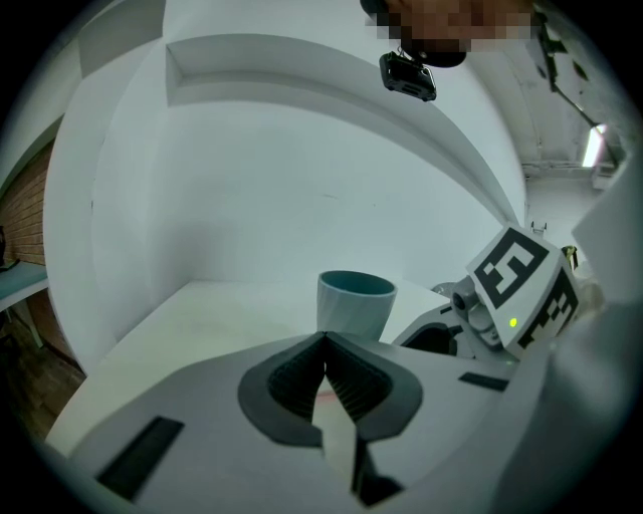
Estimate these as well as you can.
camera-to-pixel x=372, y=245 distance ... 0.543m
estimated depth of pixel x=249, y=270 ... 0.431m
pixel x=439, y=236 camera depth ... 0.665m
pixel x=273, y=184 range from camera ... 0.396m
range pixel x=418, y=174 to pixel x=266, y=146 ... 0.605m
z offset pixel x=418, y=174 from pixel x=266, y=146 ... 0.182m
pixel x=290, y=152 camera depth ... 0.387m
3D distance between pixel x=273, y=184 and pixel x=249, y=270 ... 0.264m
